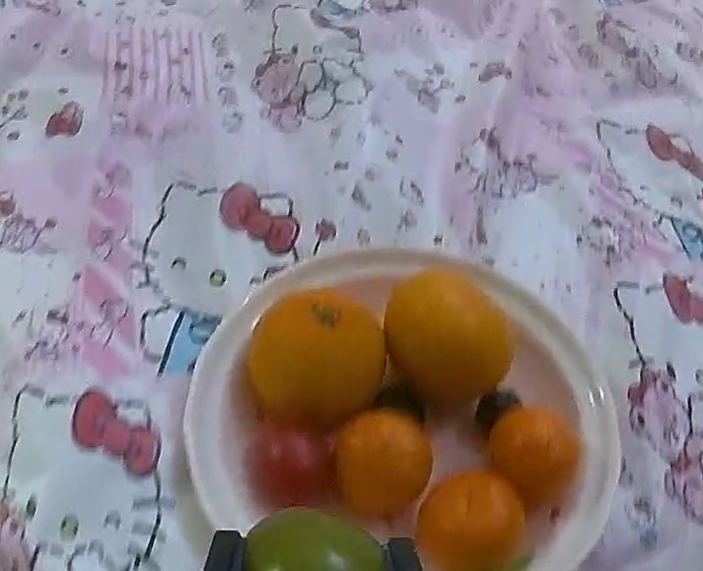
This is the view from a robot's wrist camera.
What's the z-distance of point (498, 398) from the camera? 27.7cm or so.
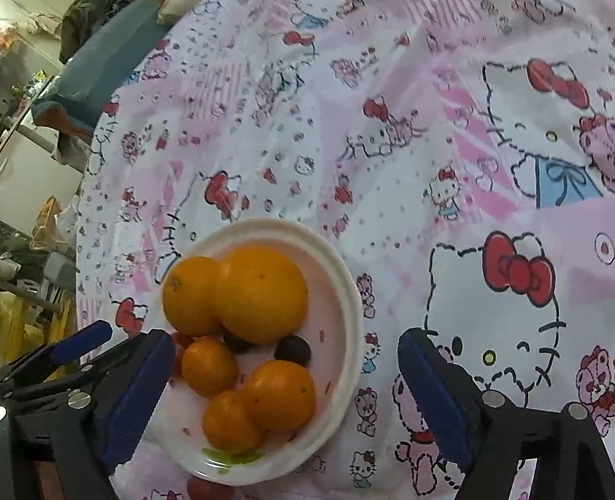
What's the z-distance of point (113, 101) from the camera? 40.3cm or so.
